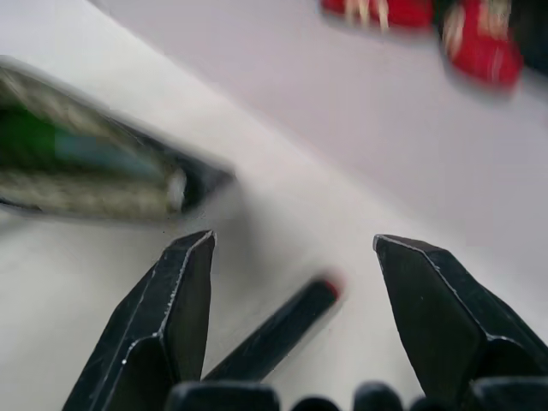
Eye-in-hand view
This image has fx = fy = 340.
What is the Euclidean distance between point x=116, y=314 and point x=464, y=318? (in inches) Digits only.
2.5
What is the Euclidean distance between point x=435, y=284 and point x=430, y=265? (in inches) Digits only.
0.2
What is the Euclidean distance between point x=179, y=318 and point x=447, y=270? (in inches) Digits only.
2.2
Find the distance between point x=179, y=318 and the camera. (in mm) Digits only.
65
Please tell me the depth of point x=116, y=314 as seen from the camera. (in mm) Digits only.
63
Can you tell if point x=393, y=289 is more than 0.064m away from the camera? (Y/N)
Y
